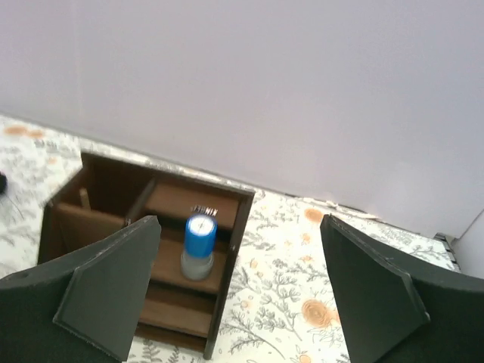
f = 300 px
Does the organiser seen at (98, 219) appear on the left or right relative to the tool tip?
Answer:
Left
Does the cylinder seen at (200, 246) appear on the left or right relative to the tool tip?
Answer:
Left
Along the approach direction, how far is the organiser seen at (98, 219) past the fingertips? Give it in cm.
Answer:
7.2cm
How much more must the gripper move forward for its fingers to be level with the cylinder seen at (200, 246)? Give it in cm.
Answer:
4.7cm
